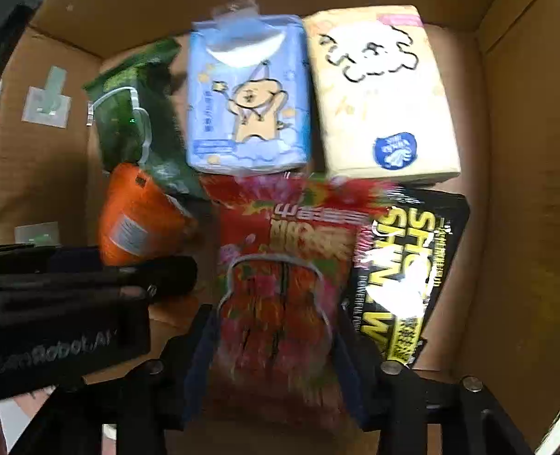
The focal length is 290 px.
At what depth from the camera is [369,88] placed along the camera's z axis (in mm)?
120

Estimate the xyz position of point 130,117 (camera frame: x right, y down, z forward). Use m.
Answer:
(-0.072, -0.054, 0.117)

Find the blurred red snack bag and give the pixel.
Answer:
[282,286]

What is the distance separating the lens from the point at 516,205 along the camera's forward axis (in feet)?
0.352

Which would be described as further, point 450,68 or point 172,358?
point 450,68

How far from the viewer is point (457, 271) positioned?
139 millimetres

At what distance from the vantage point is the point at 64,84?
0.495 ft

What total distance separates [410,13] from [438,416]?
177mm

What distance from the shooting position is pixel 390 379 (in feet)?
0.214

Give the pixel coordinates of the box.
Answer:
(550, 202)

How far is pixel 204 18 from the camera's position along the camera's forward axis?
14.0 centimetres

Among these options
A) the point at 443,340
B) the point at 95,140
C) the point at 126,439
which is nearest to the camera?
the point at 126,439

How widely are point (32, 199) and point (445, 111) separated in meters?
0.260

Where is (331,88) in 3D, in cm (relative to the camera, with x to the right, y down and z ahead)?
(2.5, -6.7, 12.4)

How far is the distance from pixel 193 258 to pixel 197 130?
7.7 cm

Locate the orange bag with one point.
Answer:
(133,216)

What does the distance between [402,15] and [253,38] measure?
0.272ft

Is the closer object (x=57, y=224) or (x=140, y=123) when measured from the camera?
(x=140, y=123)

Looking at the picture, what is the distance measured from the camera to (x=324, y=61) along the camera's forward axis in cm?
12.3

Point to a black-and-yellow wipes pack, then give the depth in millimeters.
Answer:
(406,267), 116 millimeters

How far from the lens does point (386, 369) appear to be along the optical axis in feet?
0.227
